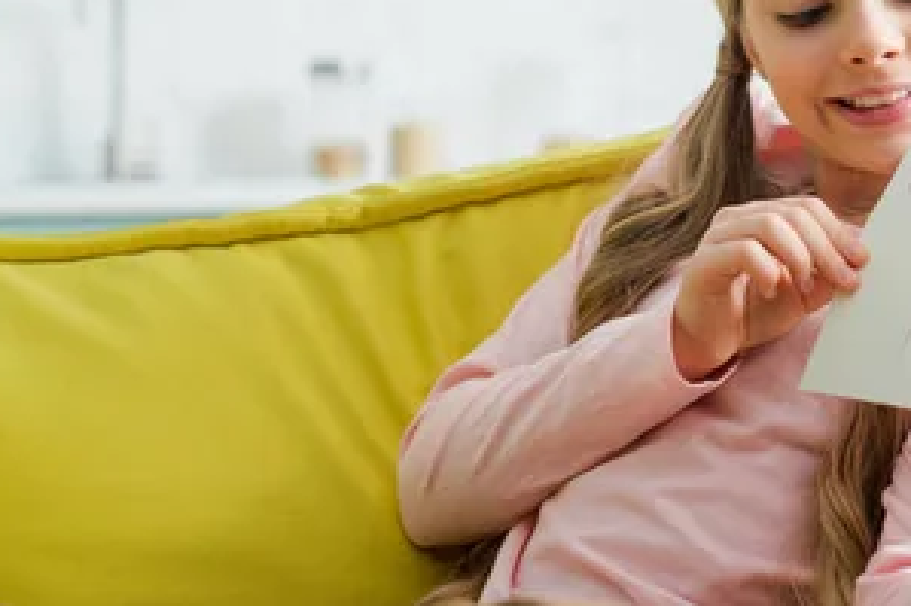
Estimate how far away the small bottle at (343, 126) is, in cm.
363.7
